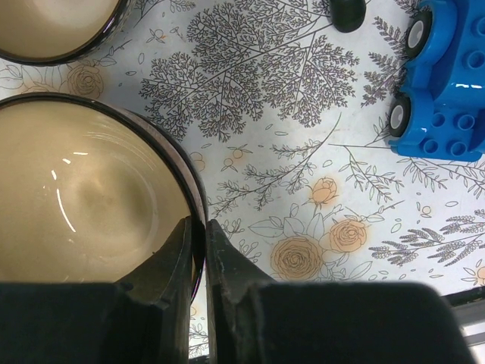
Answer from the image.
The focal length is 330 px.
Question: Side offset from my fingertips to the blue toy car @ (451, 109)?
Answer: Right 15 cm.

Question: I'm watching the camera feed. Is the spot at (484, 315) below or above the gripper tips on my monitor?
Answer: Below.

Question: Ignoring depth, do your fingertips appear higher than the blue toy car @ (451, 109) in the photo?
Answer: No.

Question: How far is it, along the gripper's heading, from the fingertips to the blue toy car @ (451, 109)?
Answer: Approximately 8 cm.

